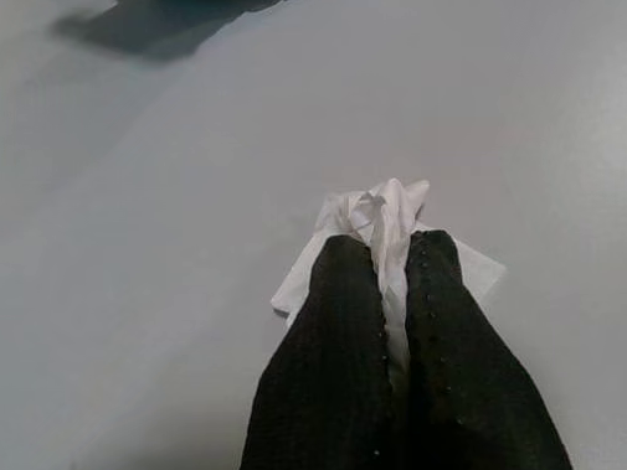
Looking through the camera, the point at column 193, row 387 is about 10 cm away.
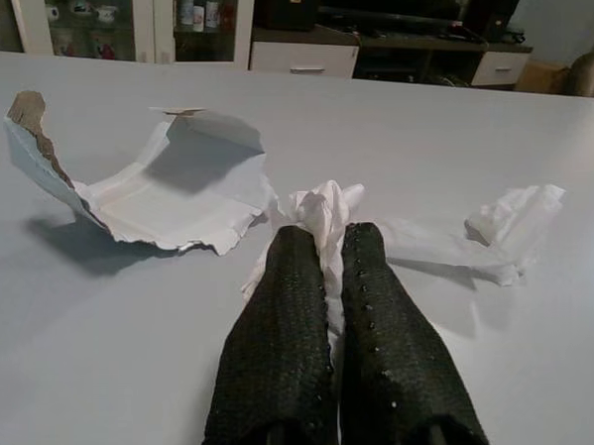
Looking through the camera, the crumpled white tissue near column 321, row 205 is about 9 cm away.
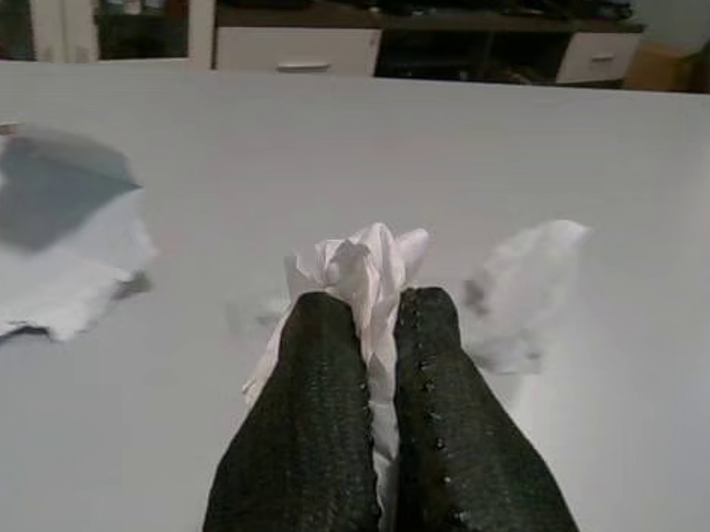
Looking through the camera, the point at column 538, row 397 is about 28 cm away.
